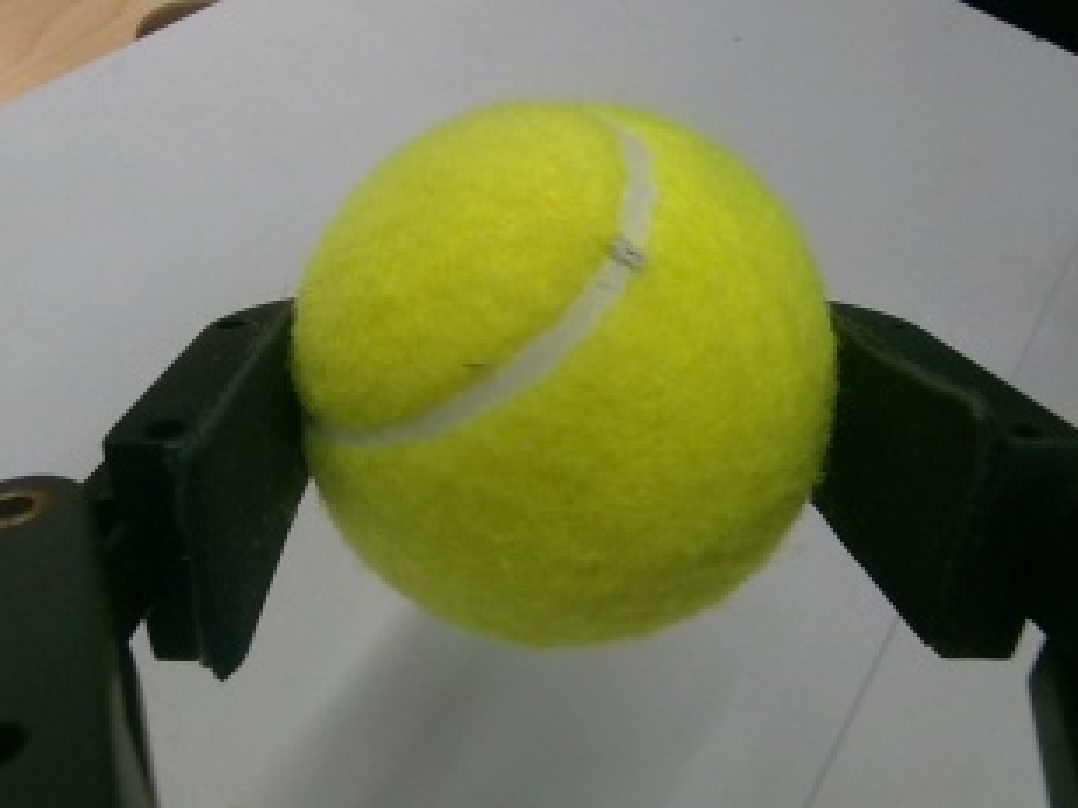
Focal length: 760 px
In this image, the depth of the tennis ball is roughly 7.8 cm.
In reality, the tennis ball is 6.5 cm wide.
